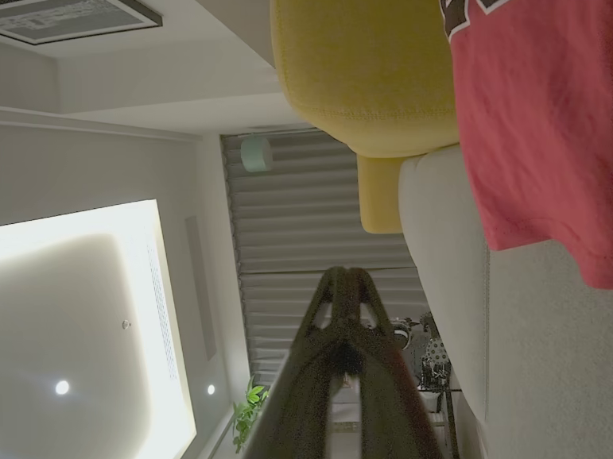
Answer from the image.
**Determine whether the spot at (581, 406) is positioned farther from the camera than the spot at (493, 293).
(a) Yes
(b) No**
b

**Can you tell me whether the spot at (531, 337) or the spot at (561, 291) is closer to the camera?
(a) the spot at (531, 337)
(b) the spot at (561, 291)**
b

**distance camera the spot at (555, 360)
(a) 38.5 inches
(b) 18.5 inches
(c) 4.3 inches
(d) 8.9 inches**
d

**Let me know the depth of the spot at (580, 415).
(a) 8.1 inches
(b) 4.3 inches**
a

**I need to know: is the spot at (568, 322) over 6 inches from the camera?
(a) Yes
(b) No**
a

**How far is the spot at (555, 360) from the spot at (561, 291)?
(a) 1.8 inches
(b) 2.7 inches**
a

